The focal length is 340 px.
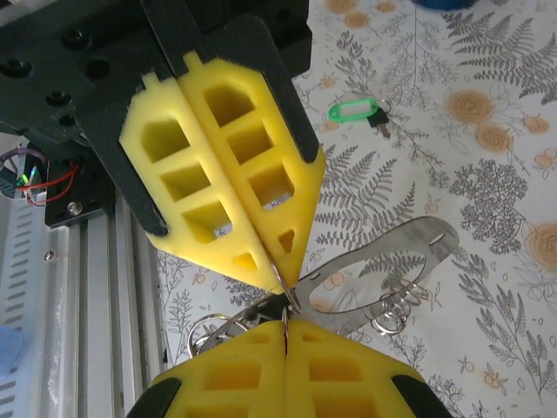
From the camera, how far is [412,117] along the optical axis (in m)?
0.325

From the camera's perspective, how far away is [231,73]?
3.33 inches

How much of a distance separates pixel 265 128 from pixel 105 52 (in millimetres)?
45

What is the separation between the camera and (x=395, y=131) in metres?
0.321

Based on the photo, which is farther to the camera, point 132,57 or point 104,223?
point 104,223

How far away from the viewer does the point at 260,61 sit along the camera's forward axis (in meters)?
0.085

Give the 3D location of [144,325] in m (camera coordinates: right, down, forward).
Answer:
(-0.114, 0.097, 0.280)

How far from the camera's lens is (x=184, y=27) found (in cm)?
8.2

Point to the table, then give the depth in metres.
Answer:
(487, 174), 0.285 metres

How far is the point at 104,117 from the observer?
3.27 inches

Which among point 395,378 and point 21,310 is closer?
point 395,378

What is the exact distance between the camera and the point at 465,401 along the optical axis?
217mm

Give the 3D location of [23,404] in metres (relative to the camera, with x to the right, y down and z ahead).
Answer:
(-0.204, 0.154, 0.266)

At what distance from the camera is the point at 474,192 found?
0.281m

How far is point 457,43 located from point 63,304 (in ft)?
1.528

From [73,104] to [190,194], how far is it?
42mm

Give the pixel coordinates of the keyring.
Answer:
[389,321]

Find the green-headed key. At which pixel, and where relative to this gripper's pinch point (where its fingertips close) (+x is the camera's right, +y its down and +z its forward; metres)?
[357, 110], offset (0.074, -0.133, 0.242)

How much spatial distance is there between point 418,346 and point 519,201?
0.472ft

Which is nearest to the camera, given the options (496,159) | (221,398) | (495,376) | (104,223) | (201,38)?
(221,398)
